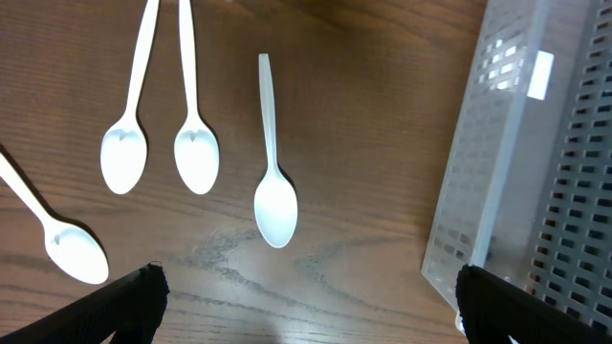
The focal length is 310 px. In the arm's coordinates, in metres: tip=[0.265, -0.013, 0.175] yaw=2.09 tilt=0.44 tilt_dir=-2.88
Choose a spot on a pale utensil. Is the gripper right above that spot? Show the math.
Pale utensil: pixel (274, 194)
Going straight down, the gripper lands at: (283, 202)
Gap right in the image ≈ -0.007 m
Gap up in the image ≈ 0.008 m
Image right, in the arm's axes = (cos(yaw), sin(yaw)) = (cos(2.09), sin(2.09)) = (-0.496, 0.868)
Image up, in the arm's axes = (-sin(yaw), cos(yaw)) = (-0.868, -0.496)
Move = gap right · image right + gap up · image up = -0.007 · (-0.496, 0.868) + 0.008 · (-0.868, -0.496) = (-0.003, -0.010) m
Goal = tip + move = (0.265, -0.013) + (-0.003, -0.010) = (0.262, -0.023) m
Length of the move = √((-0.003)² + (-0.010)²) = 0.010 m
Lined up (within 0.02 m)? 0.010 < 0.02, so yes
